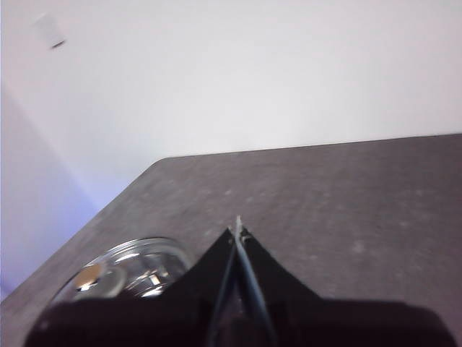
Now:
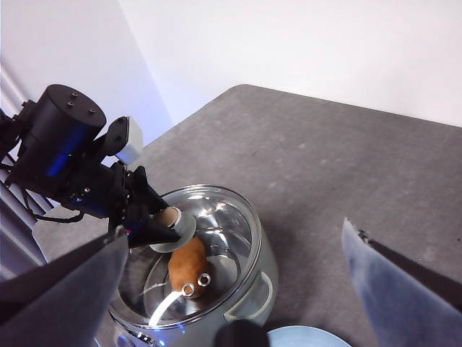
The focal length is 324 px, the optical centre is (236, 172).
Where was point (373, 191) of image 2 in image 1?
[298, 210]
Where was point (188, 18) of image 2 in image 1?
[98, 111]
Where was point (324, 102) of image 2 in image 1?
[239, 153]
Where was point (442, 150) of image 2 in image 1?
[343, 162]
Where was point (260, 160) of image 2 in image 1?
[191, 215]
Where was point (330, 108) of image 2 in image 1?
[245, 156]
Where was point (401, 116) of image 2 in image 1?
[304, 146]
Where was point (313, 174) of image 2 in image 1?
[243, 212]
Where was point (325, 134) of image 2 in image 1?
[246, 177]
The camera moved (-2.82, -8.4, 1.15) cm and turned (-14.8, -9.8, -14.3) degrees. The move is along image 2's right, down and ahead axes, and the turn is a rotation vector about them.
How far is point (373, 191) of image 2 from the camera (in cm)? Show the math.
In image 1: (298, 210)
Lens distortion: small
With the camera's turn undone = (298, 210) rotated by (14.8, 9.8, 14.3) degrees = (356, 148)
Parallax in y = 148 − 191 = -43 px
Pixels from centre = 148 − 172 = -24 px
Depth = (focal length × move down − pixels from centre × move ahead) / parallax = (324 × (-8.4) − (-24) × 1.15) / (-43) = (-2721.6 − (-27.6)) / (-43) = -2694 / (-43) = 62.7 cm
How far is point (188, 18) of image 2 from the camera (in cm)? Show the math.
In image 1: (98, 111)
Lens distortion: small
With the camera's turn undone = (98, 111) rotated by (14.8, 9.8, 14.3) degrees = (180, -4)
Parallax in y = -4 − 18 = -22 px
Pixels from centre = -4 − 172 = -176 px
Depth = (focal length × move down − pixels from centre × move ahead) / parallax = (324 × (-8.4) − (-176) × 1.15) / (-22) = (-2721.6 − (-202.4)) / (-22) = -2519.2 / (-22) = 114.5 cm
